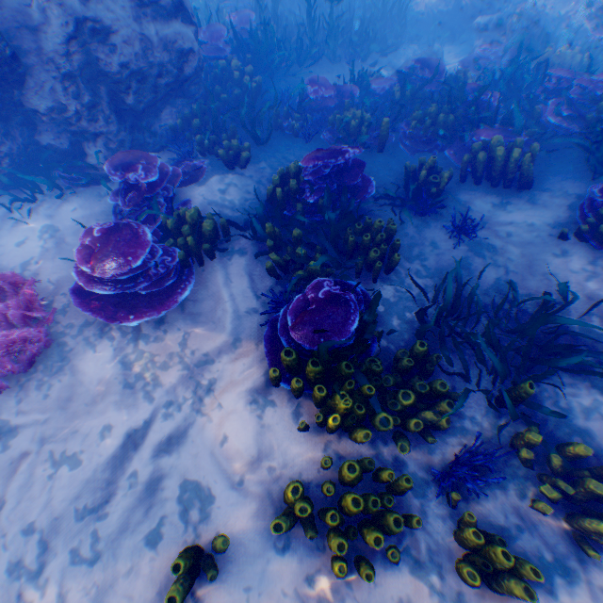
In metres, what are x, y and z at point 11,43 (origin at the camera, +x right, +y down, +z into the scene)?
(-4.49, -4.00, 4.68)

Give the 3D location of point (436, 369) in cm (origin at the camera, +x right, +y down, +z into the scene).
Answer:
(179, 90, 398)

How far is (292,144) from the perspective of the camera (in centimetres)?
713

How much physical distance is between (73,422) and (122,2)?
22.0 ft

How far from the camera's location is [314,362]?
11.0 ft

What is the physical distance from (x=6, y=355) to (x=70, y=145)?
4380 millimetres

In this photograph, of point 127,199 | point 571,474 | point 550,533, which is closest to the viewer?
point 550,533

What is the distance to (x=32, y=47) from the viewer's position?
4.79 m

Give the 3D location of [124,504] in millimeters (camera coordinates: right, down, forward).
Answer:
(-1844, 2119, 3146)

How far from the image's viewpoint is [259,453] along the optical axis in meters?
3.42

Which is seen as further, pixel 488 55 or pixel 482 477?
pixel 488 55

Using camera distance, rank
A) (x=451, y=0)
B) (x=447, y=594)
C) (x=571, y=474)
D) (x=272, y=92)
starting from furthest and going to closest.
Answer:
(x=451, y=0)
(x=272, y=92)
(x=571, y=474)
(x=447, y=594)

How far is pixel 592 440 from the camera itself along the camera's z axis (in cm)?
331

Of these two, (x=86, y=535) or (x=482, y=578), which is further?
(x=86, y=535)

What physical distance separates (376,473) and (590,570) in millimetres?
2030

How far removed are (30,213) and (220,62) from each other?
18.2 feet

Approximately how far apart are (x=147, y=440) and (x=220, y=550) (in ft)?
4.77

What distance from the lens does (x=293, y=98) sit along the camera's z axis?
8.47 m

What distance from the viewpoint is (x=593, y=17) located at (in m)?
9.92

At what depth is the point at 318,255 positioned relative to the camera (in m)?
4.58

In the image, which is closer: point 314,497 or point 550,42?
point 314,497

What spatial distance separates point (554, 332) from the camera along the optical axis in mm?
3803

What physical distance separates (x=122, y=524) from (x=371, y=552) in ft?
8.22
